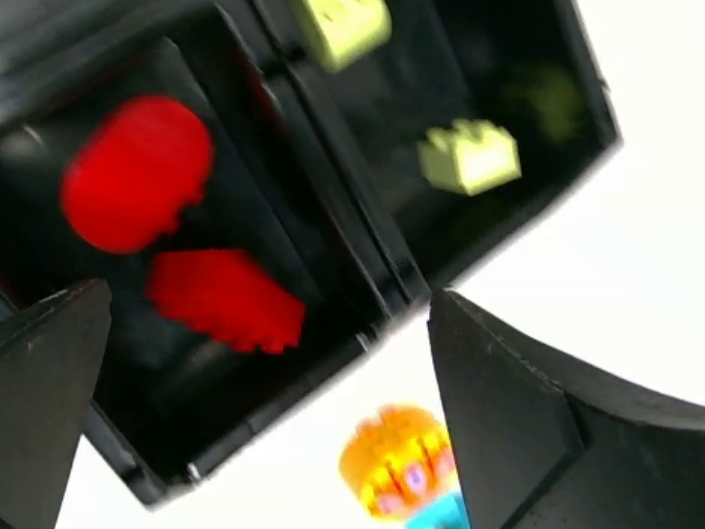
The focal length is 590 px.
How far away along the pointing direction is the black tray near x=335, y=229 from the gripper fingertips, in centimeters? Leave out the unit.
6

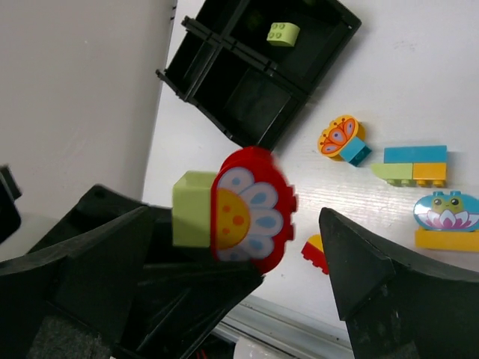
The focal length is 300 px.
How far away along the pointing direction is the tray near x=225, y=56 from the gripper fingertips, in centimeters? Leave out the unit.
41

